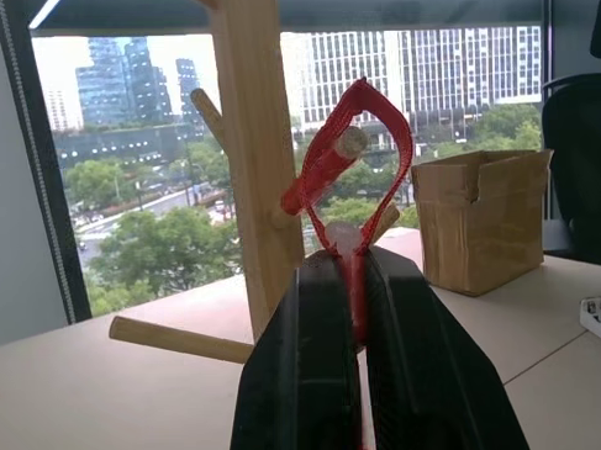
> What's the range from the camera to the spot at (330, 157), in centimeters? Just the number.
10.1
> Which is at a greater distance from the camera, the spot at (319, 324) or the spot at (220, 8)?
spot at (220, 8)
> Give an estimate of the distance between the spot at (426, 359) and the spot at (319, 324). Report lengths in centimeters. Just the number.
1.5
